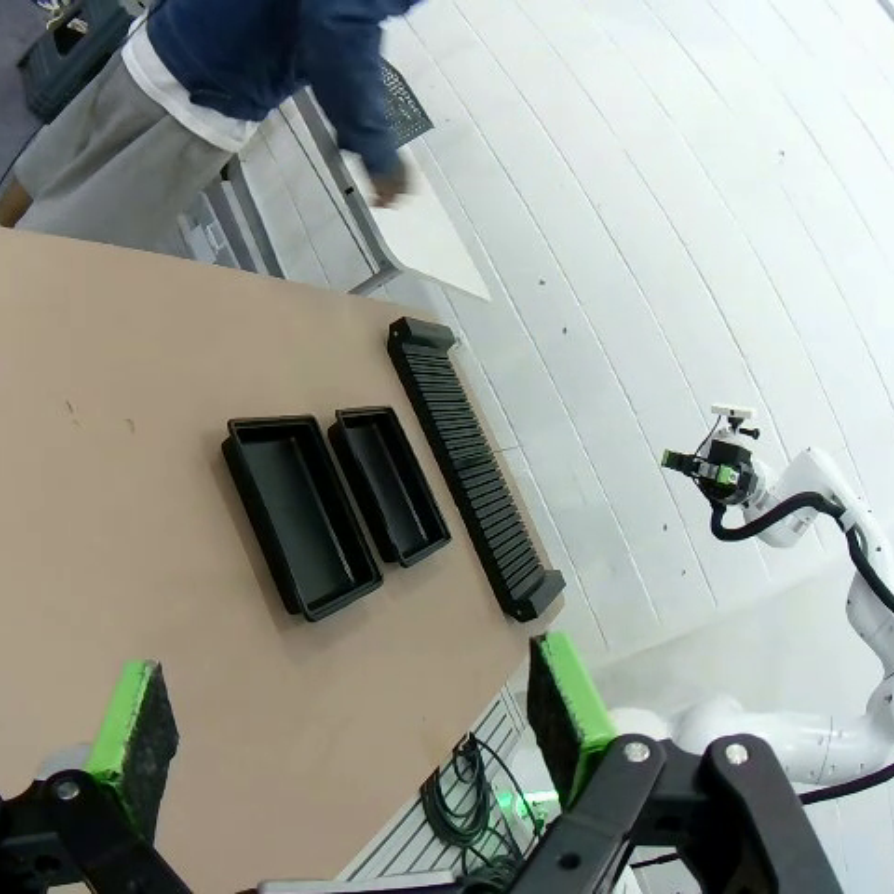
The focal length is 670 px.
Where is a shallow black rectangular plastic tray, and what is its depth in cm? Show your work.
Pixel: (313, 541)
Endpoints: (262, 420), (340, 607)
Size in pixels = sqrt((340 - 262)**2 + (607 - 420)**2) = 203 px
Physical size ~ 18.6 cm
Depth = focal length * physical size / size in pixels = 670 * 18.6 / 203 = 61.4 cm
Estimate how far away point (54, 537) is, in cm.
41.4
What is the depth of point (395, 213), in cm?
132.0
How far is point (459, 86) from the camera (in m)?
2.064
